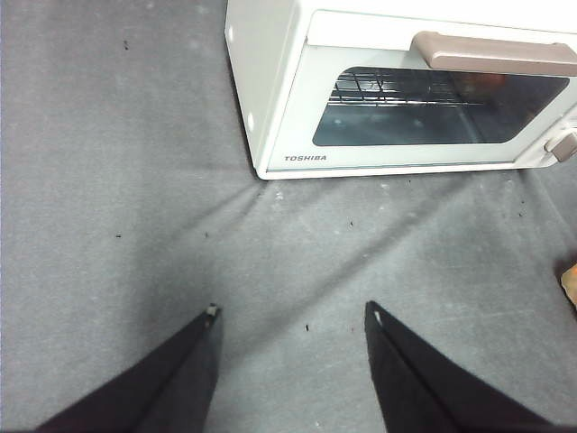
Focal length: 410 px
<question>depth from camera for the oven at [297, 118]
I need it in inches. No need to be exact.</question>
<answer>13 in</answer>
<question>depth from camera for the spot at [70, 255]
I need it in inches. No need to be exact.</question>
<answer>13 in</answer>
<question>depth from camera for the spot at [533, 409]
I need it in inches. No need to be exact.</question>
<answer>14 in</answer>
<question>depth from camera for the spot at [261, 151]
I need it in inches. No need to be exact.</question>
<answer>14 in</answer>
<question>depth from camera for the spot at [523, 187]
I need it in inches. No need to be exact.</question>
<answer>20 in</answer>
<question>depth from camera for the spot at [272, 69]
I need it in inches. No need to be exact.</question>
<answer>12 in</answer>
